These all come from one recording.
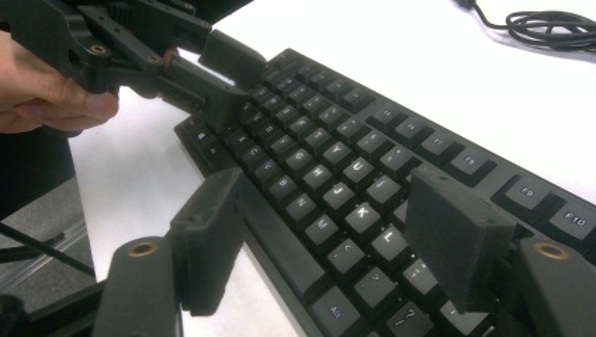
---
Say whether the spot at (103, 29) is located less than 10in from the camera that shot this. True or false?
true
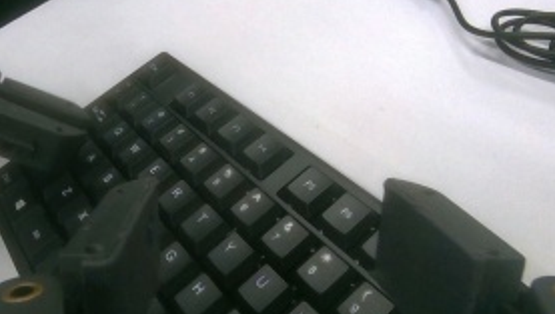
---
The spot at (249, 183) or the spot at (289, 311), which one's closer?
the spot at (289, 311)
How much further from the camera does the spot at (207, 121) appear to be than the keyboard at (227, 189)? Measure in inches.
about 1in
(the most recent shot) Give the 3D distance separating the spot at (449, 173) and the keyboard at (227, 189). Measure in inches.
about 4in
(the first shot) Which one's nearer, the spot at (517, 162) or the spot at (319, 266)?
the spot at (319, 266)
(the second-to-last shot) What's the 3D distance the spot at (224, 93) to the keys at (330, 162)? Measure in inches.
about 3in
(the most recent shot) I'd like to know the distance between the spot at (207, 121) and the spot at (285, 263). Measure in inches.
about 3in
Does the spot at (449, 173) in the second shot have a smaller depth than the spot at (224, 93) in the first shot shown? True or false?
false
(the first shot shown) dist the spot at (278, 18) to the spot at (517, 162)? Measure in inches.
about 12in
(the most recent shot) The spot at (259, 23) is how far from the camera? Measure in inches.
about 12in
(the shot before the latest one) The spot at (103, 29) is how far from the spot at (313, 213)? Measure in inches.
about 5in
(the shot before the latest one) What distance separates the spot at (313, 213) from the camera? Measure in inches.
about 6in
